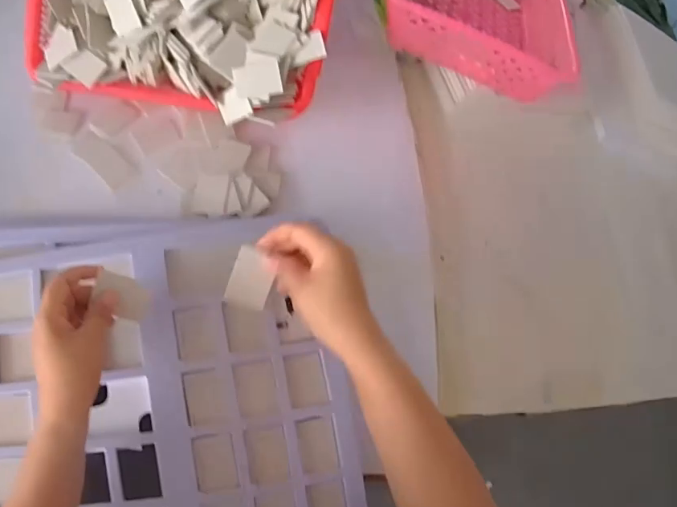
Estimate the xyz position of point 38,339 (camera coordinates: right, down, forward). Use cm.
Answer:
(-23.7, 6.9, 33.8)

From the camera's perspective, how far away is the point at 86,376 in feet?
1.140

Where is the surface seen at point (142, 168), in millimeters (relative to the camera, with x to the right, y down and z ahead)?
(-232, -106, 559)

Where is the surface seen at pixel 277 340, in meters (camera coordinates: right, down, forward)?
(-0.059, 0.086, 0.482)

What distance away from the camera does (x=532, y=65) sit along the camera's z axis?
0.618 meters

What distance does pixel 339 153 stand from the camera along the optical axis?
63.1cm

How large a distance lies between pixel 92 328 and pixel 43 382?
0.203 feet

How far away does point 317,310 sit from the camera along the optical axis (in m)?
0.405

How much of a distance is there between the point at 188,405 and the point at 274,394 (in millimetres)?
84

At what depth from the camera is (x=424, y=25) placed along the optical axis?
0.594 metres

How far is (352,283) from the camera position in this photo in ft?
1.351

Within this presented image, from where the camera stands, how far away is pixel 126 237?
0.501 meters

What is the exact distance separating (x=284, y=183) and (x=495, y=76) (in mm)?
341

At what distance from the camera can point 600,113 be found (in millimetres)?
871

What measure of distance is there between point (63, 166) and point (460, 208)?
1.744ft

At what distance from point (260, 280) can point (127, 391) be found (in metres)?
0.169

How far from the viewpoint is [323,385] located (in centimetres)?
47.8
